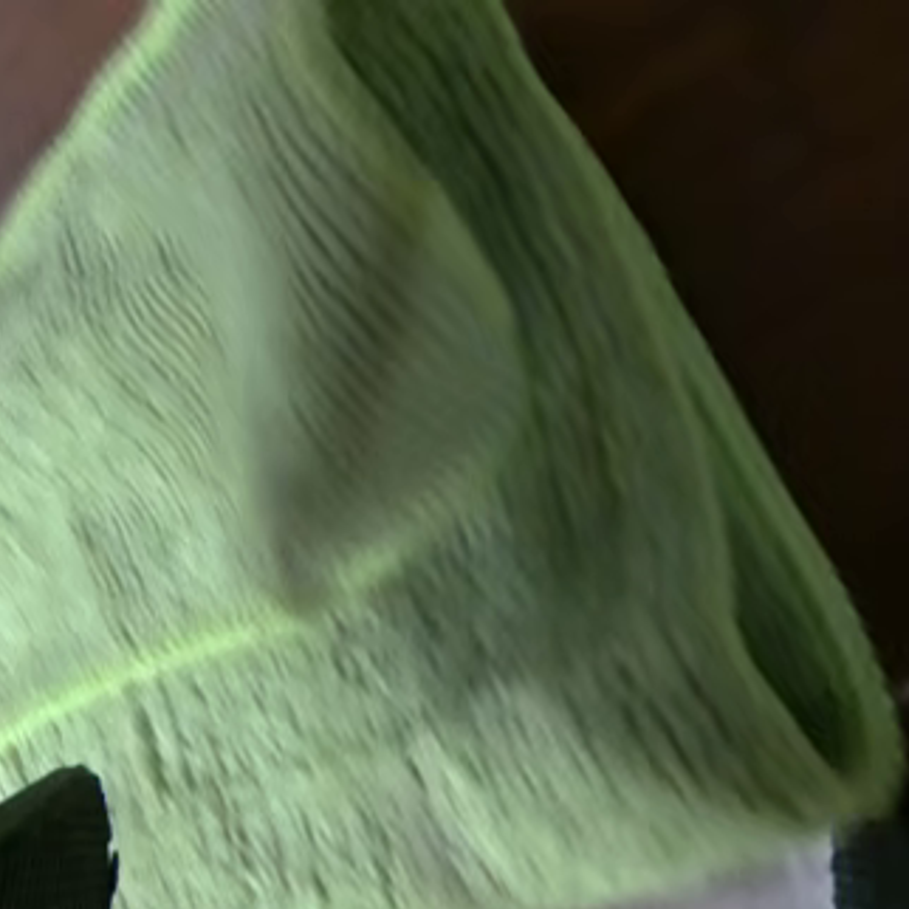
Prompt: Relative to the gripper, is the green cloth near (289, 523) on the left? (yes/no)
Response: yes

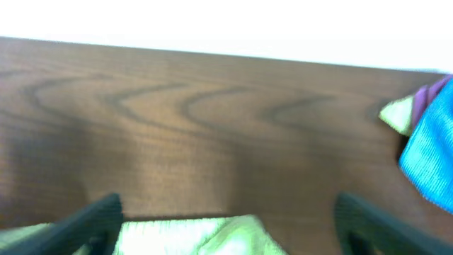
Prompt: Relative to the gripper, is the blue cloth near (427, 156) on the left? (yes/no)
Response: no

